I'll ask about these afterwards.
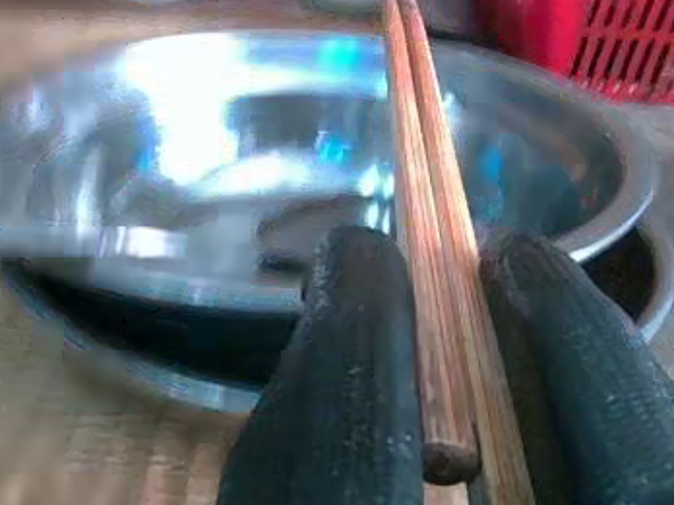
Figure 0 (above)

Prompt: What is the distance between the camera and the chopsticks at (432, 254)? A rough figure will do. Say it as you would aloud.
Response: Eleven centimetres

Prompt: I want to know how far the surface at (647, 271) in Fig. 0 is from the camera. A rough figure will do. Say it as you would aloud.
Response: Eighteen centimetres

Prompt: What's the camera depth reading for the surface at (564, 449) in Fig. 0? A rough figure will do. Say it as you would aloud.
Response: Seven centimetres

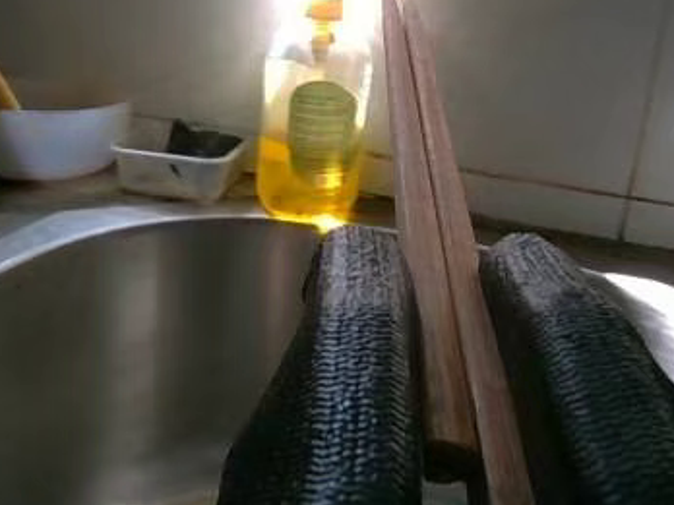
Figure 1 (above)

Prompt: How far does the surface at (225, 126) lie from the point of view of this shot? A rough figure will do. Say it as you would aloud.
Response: Fifty-nine centimetres

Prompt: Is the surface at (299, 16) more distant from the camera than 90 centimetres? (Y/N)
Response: N

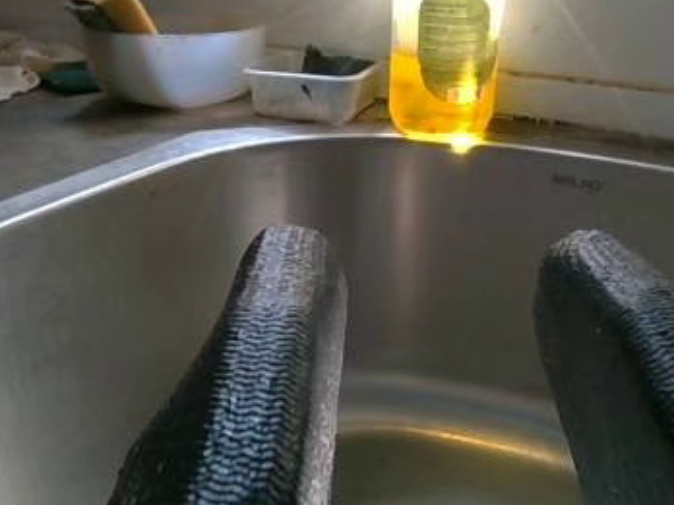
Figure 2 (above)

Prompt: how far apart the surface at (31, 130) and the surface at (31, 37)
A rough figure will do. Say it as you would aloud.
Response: Twenty-seven centimetres

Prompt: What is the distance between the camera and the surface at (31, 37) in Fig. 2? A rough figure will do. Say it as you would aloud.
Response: Seventy-three centimetres

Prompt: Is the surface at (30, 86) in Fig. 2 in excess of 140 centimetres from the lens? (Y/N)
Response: N

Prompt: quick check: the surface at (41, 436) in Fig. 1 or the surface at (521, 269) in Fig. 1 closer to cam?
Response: The surface at (521, 269) in Fig. 1

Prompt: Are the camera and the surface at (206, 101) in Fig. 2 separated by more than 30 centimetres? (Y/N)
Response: Y

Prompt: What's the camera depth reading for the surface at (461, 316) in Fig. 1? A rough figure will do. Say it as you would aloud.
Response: Nine centimetres

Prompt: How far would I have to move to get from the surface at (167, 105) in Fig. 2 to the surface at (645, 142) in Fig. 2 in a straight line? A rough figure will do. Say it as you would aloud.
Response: Thirty-two centimetres

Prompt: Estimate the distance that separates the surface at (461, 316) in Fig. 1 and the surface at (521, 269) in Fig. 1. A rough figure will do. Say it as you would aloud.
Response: One centimetre

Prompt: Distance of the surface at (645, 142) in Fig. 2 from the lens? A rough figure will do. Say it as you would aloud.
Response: Forty-eight centimetres

